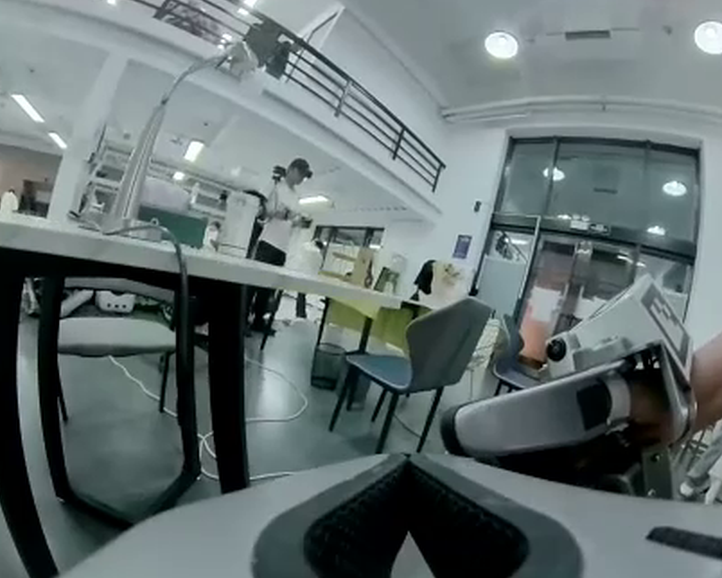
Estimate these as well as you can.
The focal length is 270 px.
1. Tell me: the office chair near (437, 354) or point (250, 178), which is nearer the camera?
The office chair near (437, 354)
